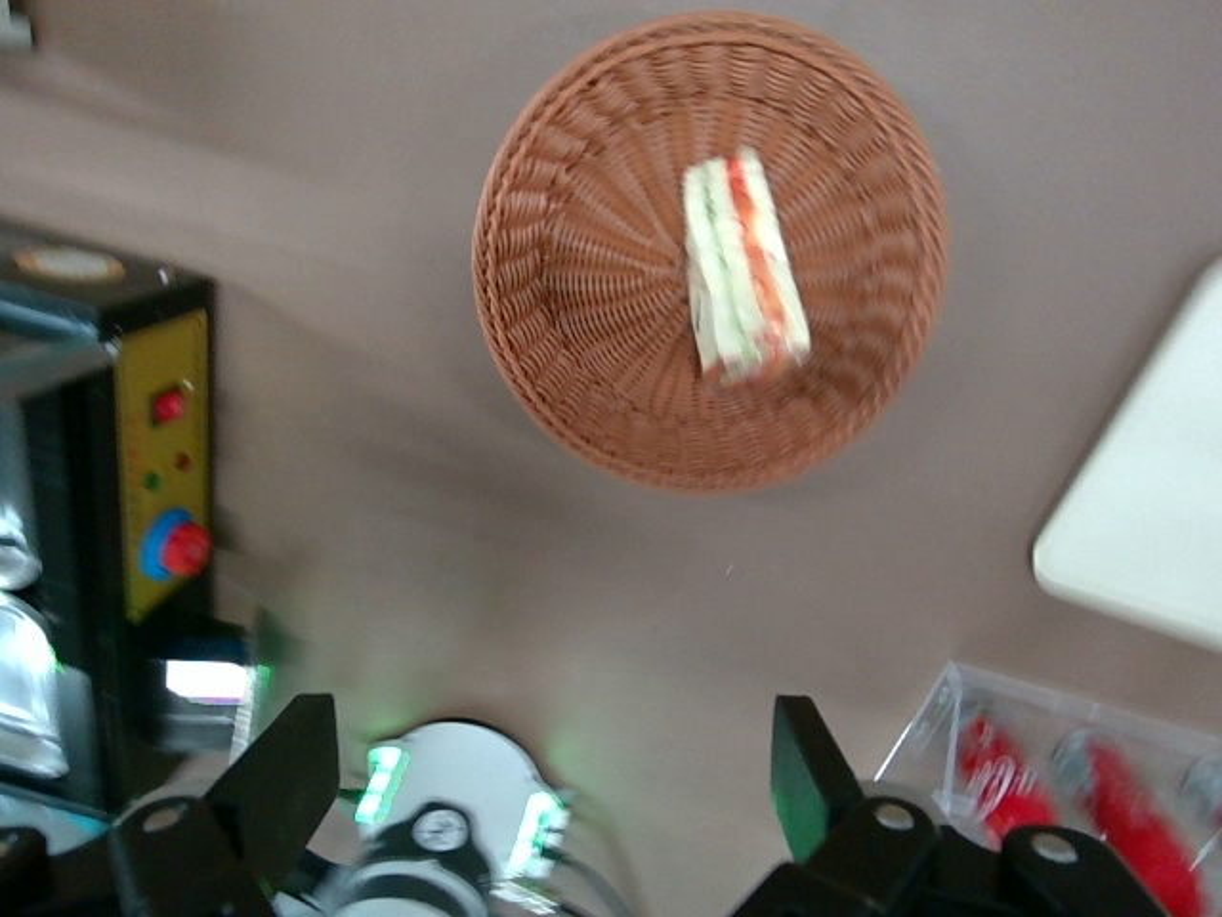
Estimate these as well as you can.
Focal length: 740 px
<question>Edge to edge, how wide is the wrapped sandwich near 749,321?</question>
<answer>5.6 cm</answer>
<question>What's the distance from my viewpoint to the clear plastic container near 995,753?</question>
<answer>56.4 cm</answer>
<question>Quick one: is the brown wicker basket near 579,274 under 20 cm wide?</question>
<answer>Nope</answer>
